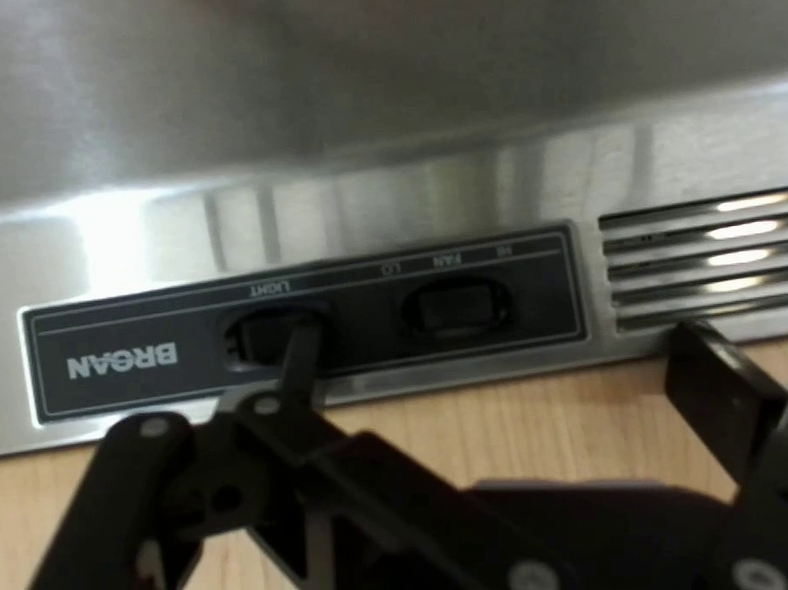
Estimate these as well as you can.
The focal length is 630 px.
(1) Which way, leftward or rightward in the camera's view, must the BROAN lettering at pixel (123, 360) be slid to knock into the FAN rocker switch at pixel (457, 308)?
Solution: rightward
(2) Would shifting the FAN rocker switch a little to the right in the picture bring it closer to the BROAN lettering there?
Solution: no
